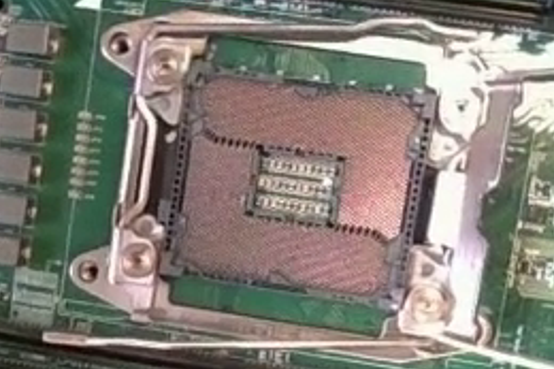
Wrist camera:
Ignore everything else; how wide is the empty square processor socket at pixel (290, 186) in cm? 6.0 cm
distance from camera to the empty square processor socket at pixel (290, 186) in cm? 20.3 cm
